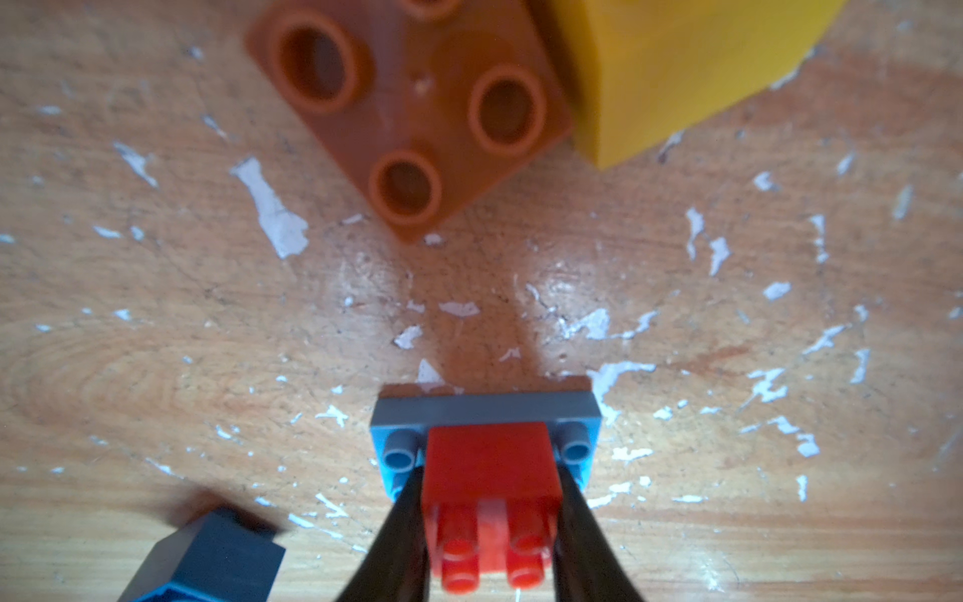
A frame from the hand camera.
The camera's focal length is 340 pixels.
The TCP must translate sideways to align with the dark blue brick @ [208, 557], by 8.9 cm left.
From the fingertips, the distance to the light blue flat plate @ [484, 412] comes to 1.9 cm.
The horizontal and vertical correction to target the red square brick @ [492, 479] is 0.1 cm right and 1.6 cm up.
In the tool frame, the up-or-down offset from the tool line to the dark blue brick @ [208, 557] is 3.2 cm down.
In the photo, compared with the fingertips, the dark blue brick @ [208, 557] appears lower.
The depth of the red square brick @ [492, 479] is 7.8 cm.
